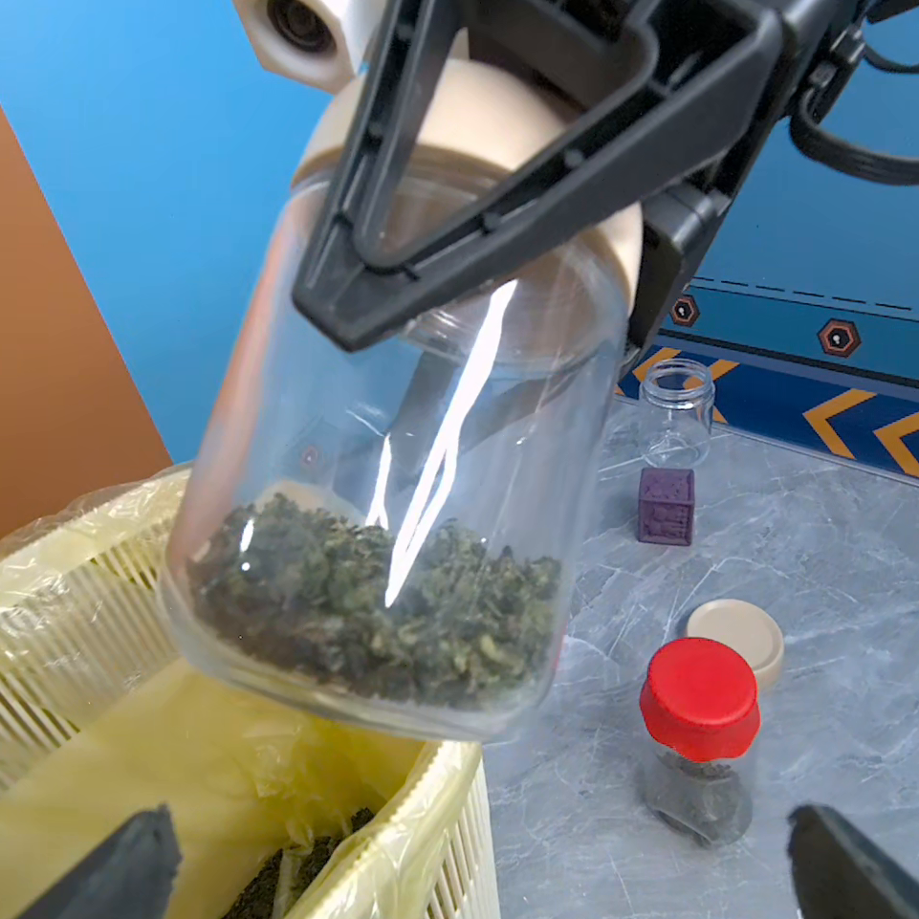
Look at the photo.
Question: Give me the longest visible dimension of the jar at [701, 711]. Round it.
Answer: 13 centimetres

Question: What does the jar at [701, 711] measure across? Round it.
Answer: 6 centimetres

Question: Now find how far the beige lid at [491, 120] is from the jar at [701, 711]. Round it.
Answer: 35 centimetres

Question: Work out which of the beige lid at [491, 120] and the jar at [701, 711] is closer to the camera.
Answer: the beige lid

